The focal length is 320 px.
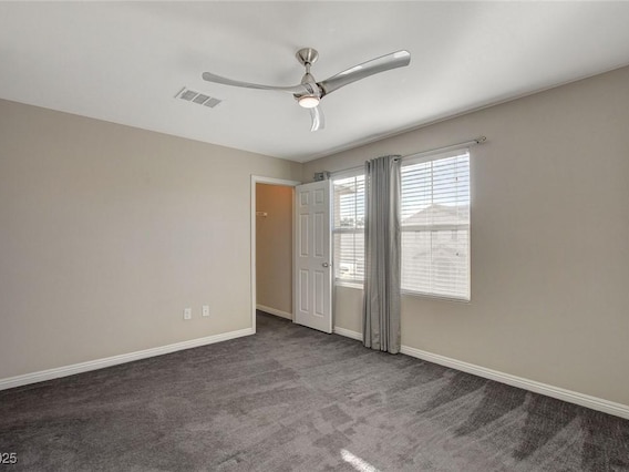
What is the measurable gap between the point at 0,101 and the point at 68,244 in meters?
1.32

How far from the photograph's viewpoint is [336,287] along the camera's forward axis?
4408 millimetres

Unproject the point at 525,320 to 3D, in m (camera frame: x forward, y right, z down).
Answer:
(2.76, 1.80, 0.73)

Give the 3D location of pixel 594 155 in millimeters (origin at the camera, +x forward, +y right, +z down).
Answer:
(2445, 2108, -606)

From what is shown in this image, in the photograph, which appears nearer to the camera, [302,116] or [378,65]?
[378,65]

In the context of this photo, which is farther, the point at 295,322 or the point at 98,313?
the point at 295,322

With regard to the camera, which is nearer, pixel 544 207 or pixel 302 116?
pixel 544 207

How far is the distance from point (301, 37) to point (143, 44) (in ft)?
3.30

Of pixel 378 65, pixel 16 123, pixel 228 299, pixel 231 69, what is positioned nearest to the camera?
pixel 378 65

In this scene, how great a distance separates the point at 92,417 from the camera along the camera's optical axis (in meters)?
2.27

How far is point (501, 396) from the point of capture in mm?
2635

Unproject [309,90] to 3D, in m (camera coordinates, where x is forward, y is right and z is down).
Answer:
(2.10, -0.03, -0.96)

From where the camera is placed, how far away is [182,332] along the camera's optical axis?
3.74 m

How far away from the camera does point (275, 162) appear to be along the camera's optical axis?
15.5 ft

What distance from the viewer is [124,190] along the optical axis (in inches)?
132

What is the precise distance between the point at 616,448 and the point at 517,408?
1.80ft

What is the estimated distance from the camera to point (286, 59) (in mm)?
2161

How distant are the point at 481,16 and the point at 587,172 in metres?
1.53

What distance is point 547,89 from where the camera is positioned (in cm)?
264

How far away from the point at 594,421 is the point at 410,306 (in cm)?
165

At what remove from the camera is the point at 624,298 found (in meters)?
2.32

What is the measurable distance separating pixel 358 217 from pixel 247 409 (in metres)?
2.59

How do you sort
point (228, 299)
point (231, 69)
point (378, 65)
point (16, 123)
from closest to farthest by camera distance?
point (378, 65) → point (231, 69) → point (16, 123) → point (228, 299)
